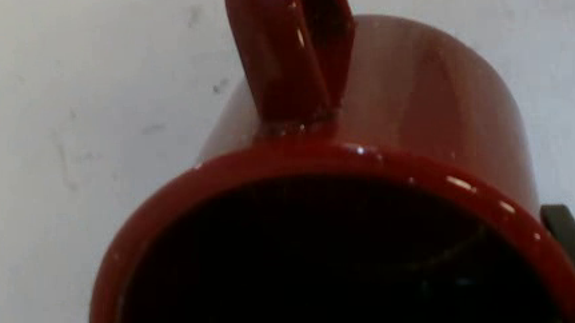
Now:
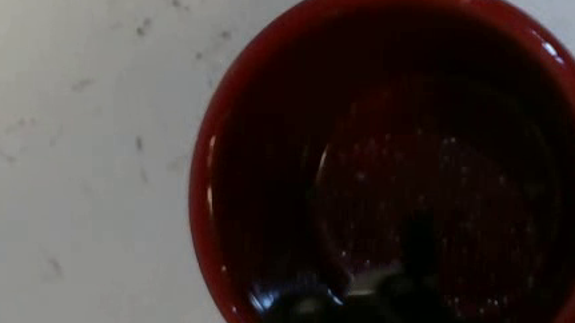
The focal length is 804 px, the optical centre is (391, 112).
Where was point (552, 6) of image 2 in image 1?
out of view
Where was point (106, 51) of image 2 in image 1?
[181, 102]
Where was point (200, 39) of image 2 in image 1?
hidden
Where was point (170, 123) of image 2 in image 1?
hidden
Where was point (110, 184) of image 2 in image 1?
hidden
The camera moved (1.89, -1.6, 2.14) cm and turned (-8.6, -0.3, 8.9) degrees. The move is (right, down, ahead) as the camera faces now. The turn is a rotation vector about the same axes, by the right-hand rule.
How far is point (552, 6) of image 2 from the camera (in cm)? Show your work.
Same point in image 1: out of view, so can't triangulate
Estimated depth ≈ 26.8 cm
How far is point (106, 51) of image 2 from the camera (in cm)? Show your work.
Same point in image 1: (181, 102)
Lens distortion: small
Corrected for the turn = (181, 102) rotated by (8.6, 0.3, -8.9) degrees = (175, 14)
Parallax in x = 175 - 106 = 69 px
Pixels from centre = 175 - 391 = -216 px
Depth = (focal length * move right - pixels from centre * move ahead) / parallax = (804 * 1.89 - (-216) * 2.14) / 69 = (1519.56 - (-462.24)) / 69 = 1981.8 / 69 = 28.7 cm
